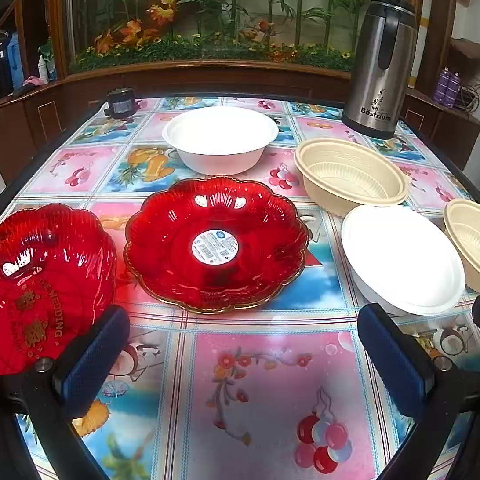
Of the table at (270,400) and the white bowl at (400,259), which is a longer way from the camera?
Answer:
The white bowl.
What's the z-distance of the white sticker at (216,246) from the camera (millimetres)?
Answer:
257 mm.
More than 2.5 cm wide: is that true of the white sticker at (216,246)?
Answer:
Yep.
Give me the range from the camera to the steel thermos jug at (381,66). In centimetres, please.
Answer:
38.1 cm.
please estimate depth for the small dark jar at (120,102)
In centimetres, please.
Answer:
47.6 cm.
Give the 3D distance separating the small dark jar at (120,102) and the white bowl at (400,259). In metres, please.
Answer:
0.558 m.
